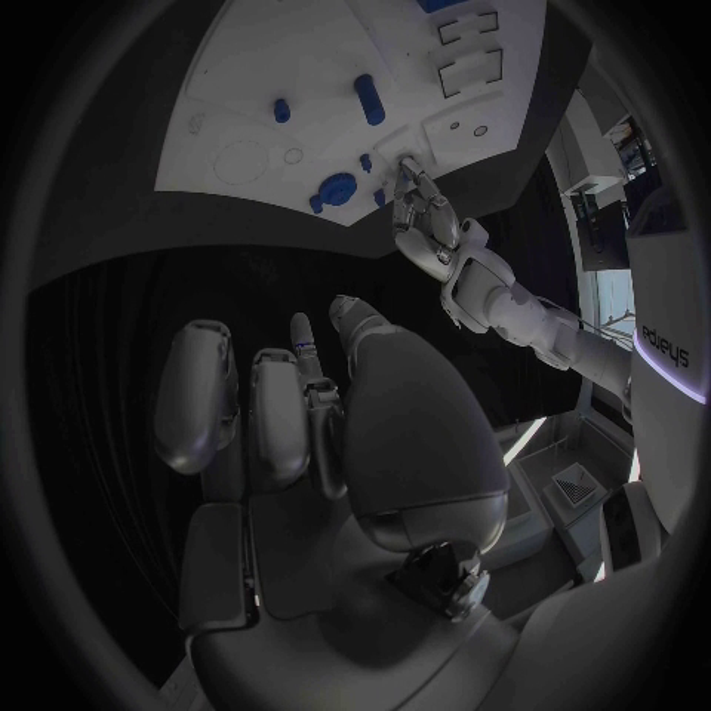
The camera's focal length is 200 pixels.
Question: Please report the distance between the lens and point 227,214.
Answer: 9.3 inches

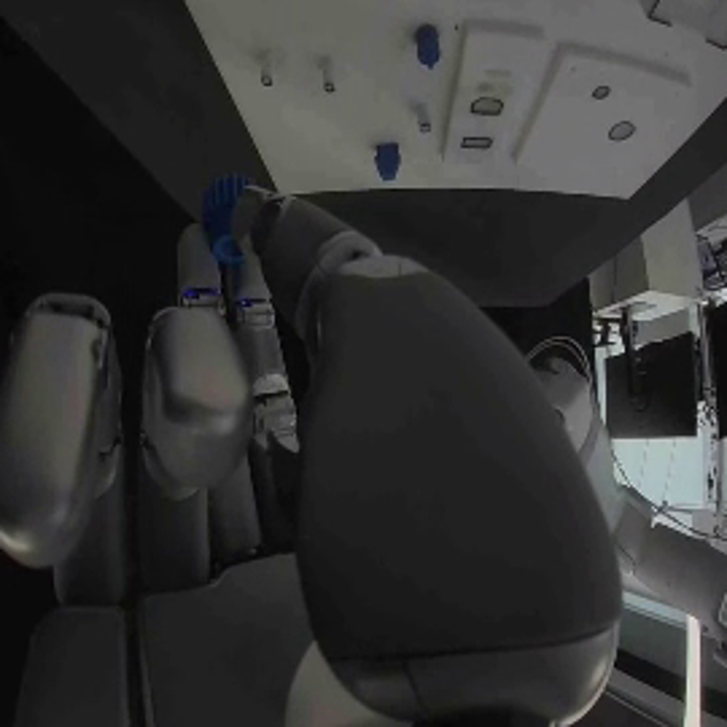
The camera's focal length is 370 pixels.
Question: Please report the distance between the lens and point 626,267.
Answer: 50.3 inches

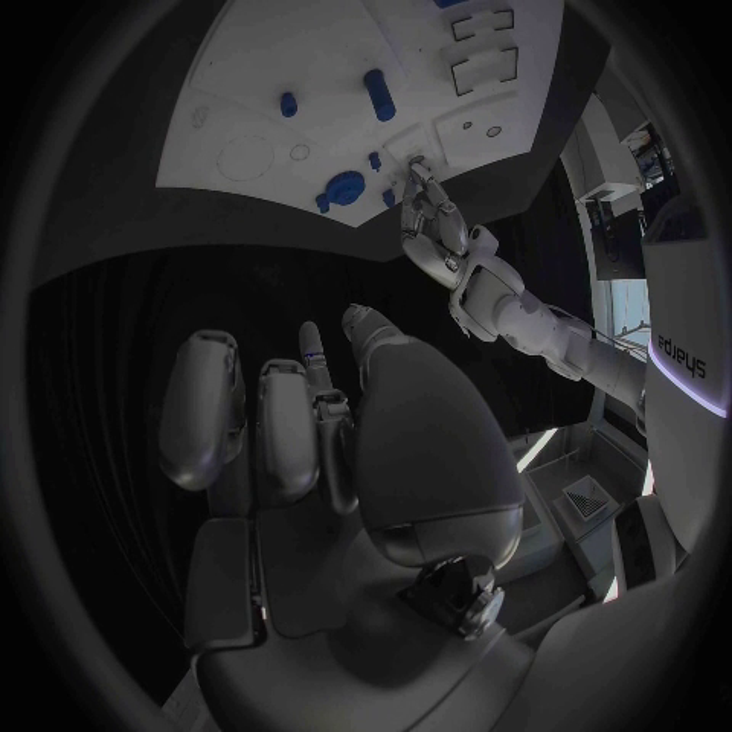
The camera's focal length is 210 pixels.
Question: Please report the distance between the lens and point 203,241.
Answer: 10.1 inches

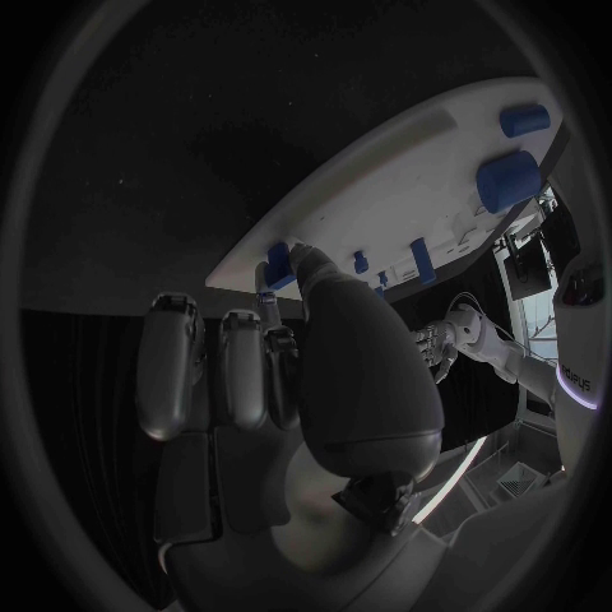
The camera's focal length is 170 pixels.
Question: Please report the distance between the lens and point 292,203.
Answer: 3.9 inches

